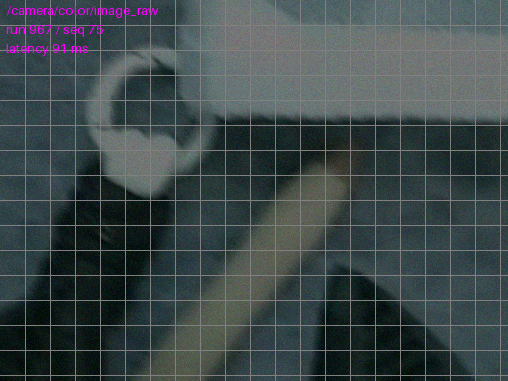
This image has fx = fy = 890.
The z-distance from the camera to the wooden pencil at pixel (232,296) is 16cm.
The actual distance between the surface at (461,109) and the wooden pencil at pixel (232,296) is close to 5cm.
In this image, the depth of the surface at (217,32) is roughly 14cm.
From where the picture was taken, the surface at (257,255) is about 15cm away.
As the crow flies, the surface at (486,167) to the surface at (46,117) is 8cm.
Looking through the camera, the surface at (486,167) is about 16cm away.
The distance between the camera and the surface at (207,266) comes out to 16cm.
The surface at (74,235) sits 15cm from the camera.
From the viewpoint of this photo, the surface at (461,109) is 14cm away.
